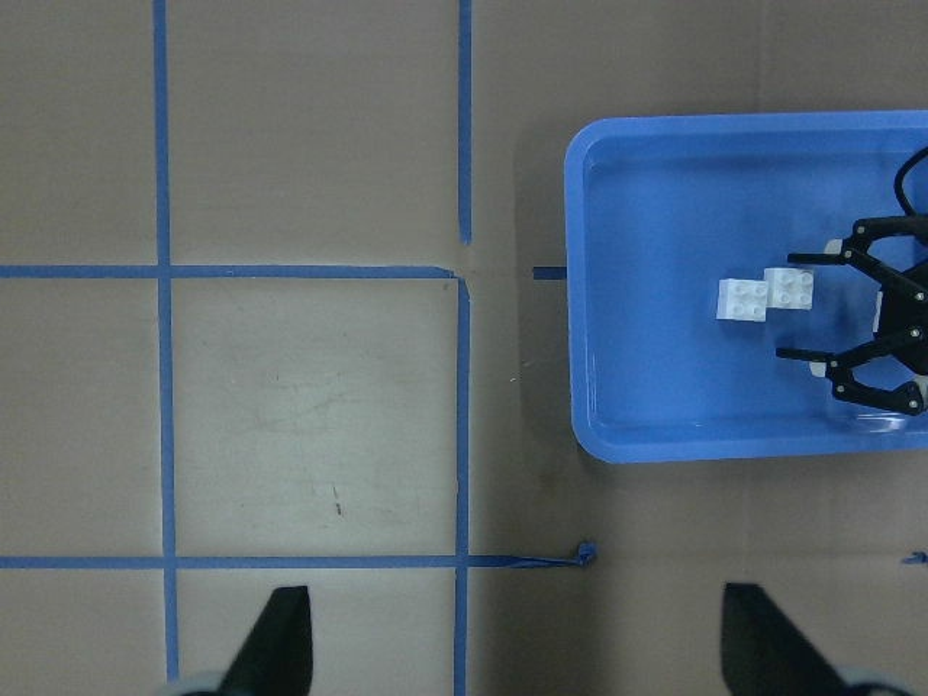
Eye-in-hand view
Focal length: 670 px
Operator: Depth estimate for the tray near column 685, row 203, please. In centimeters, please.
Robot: roughly 54.3 cm
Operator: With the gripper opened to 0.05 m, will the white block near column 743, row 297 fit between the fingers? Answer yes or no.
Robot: yes
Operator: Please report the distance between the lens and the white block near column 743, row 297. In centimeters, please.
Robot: roughly 52.9 cm
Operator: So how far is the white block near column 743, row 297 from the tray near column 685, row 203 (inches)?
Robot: roughly 3.5 in
